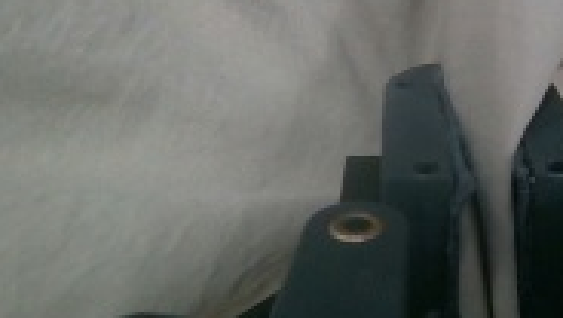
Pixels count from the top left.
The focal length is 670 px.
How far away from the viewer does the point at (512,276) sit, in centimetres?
8 centimetres
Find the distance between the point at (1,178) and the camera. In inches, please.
4 inches
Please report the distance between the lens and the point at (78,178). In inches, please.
4 inches
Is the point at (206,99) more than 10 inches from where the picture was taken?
nope
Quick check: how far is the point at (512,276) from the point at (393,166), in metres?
0.02 metres
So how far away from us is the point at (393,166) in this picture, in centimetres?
8 centimetres
